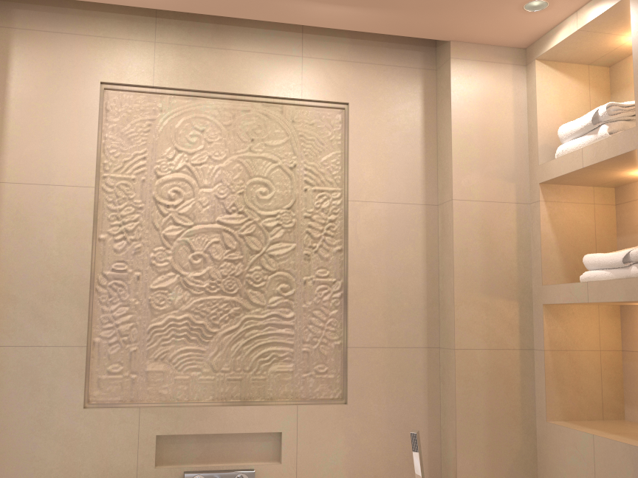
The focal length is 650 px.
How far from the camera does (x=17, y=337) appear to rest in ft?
8.23

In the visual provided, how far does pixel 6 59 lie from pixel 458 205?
197cm

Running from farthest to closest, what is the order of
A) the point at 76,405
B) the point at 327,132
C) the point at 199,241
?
the point at 327,132 > the point at 199,241 > the point at 76,405

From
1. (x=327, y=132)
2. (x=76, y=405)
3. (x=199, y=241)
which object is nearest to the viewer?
(x=76, y=405)

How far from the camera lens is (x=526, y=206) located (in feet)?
9.60

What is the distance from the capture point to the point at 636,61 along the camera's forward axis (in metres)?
2.30

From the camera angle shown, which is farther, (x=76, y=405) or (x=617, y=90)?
(x=617, y=90)

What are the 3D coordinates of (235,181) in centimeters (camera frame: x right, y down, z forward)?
(-36, -25, 281)

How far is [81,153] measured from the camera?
2.65 m

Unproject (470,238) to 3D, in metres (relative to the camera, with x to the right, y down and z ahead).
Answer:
(0.66, 0.00, 2.84)

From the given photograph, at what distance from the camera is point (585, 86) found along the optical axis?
2.98m

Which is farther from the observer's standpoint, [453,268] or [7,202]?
[453,268]

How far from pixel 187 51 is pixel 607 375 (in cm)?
228

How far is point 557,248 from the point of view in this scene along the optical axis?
285cm

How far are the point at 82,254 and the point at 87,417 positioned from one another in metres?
0.64

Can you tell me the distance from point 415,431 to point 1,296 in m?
1.71

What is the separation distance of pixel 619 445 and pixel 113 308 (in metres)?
1.96

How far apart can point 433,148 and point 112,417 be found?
5.90ft

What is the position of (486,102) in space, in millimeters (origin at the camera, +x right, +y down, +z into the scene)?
(746, -608, 2938)

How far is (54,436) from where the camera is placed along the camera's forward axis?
2.50 meters

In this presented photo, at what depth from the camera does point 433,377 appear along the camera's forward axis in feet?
9.47

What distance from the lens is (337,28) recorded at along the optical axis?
9.23 ft
